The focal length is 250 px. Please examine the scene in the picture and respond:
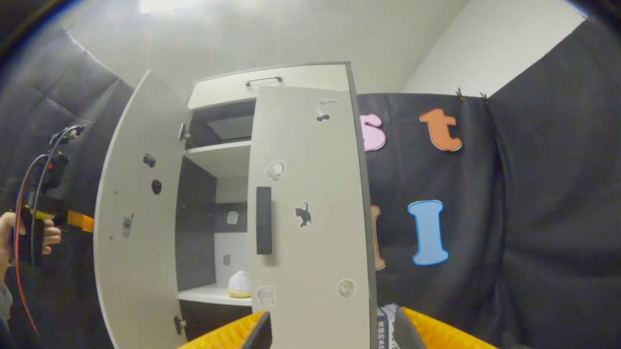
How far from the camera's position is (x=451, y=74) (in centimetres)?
145.1

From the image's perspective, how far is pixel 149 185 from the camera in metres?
0.46

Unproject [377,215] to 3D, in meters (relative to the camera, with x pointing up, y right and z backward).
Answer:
(-0.195, 0.284, -0.967)

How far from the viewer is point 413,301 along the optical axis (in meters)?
0.81

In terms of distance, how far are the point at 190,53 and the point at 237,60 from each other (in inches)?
17.85

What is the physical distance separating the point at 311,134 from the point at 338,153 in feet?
0.29

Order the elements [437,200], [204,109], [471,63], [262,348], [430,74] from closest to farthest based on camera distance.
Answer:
[262,348] → [204,109] → [437,200] → [471,63] → [430,74]

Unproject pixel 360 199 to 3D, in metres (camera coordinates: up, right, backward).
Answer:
(-0.062, 0.110, -0.517)

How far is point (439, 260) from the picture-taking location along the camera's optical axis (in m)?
0.85

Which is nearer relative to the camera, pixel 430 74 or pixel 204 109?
pixel 204 109

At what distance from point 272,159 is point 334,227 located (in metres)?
0.23

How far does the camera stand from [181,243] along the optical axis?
22.87 inches

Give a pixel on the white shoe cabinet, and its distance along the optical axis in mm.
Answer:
(269, 83), 696 mm

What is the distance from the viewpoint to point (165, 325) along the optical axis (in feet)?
1.22

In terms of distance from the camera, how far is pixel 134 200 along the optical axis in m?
0.40

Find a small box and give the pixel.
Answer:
[389, 343]

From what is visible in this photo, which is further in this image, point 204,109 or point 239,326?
point 204,109

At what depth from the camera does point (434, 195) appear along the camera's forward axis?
95.6 centimetres

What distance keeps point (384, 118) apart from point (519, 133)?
70.5 cm
